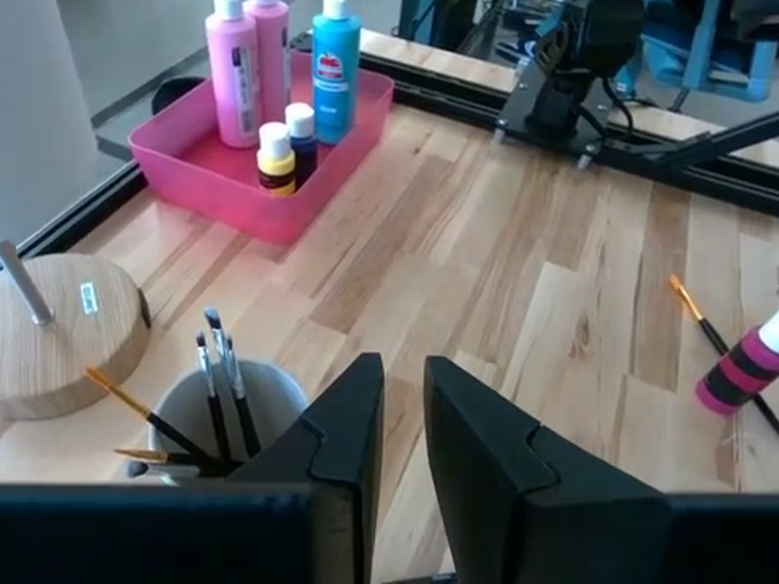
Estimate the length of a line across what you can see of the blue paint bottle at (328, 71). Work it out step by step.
True size ≈ 4.7 cm
Edge pixels: (311, 71), (355, 73)
Size in pixels = √((355 - 311)² + (73 - 71)²) = 44 px
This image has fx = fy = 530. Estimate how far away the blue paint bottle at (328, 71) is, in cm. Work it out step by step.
Depth = focal length × true size / size in pixels = 530 × 4.7 / 44 = 56.6 cm
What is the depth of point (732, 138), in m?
0.562
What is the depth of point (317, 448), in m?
0.067
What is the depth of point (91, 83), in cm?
239.1
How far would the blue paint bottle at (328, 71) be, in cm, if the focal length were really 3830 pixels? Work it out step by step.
Depth = focal length × true size / size in pixels = 3830 × 4.7 / 44 = 409.1 cm
